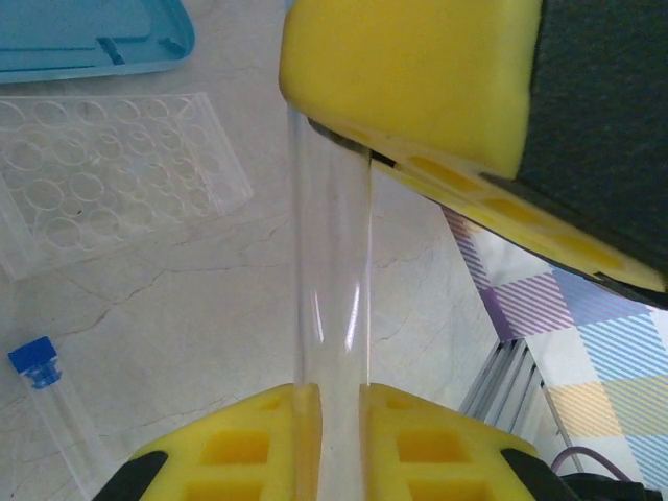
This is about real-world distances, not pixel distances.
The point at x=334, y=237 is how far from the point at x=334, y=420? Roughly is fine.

Approx. 3 cm.

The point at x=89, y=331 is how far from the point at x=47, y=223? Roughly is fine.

Approx. 6 cm.

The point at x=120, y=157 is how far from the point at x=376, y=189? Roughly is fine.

Approx. 27 cm.

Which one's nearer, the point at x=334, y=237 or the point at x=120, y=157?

The point at x=334, y=237.

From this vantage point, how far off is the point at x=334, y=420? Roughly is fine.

Approx. 7 cm.

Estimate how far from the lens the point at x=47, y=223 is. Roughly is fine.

Approx. 20 cm.

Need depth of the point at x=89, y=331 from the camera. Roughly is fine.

Approx. 20 cm.

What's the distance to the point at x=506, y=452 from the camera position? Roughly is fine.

Approx. 6 cm.

